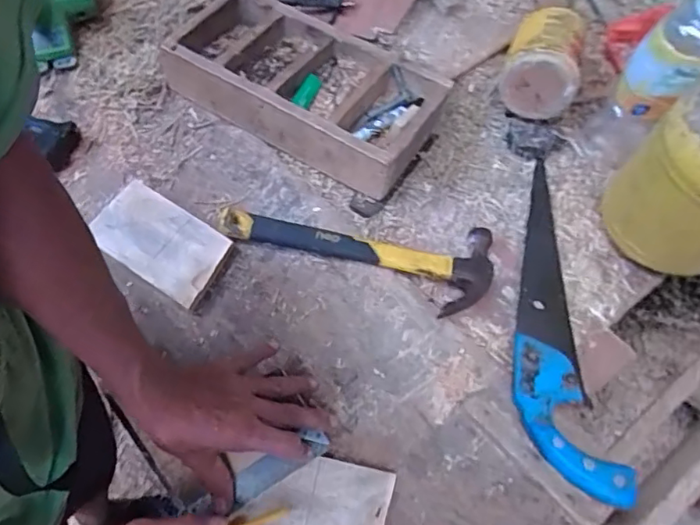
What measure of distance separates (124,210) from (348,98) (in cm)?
32.6

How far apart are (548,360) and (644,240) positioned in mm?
199

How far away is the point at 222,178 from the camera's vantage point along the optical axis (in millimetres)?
746

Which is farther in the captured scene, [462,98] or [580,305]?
[462,98]

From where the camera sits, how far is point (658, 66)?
0.655 meters

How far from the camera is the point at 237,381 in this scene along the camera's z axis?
21.09 inches

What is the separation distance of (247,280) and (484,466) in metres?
0.329

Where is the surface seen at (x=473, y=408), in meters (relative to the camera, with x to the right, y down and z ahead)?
(0.124, 0.152, 0.615)

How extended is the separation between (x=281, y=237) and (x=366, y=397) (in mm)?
212

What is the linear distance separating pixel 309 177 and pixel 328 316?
0.205m

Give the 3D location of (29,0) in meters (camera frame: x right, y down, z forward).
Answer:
(-0.182, -0.149, 0.295)

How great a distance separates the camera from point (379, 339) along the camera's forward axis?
65.6 centimetres

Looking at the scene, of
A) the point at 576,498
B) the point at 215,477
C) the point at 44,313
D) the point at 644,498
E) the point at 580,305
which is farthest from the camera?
the point at 580,305

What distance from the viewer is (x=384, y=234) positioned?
743 mm

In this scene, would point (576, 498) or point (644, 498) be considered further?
point (644, 498)

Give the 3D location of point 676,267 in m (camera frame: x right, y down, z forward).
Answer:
(0.371, 0.005, 0.709)

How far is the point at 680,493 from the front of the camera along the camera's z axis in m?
0.635

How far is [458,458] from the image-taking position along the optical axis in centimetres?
59.9

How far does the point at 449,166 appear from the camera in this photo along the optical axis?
790 millimetres

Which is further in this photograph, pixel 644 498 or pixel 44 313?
pixel 644 498

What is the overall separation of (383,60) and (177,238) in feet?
1.214

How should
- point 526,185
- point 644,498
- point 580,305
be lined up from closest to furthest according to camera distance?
point 644,498, point 580,305, point 526,185

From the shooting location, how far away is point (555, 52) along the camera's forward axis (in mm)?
738
